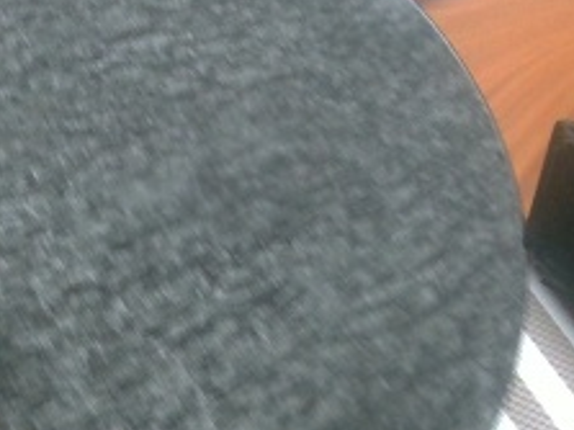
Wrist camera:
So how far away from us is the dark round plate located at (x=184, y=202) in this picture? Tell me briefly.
Roughly 5.9 inches.
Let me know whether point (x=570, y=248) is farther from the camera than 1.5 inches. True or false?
true
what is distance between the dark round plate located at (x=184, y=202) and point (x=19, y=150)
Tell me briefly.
Around 1.8 inches, point to point.
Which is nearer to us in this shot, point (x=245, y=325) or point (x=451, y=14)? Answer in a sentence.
The nearer one is point (x=245, y=325).
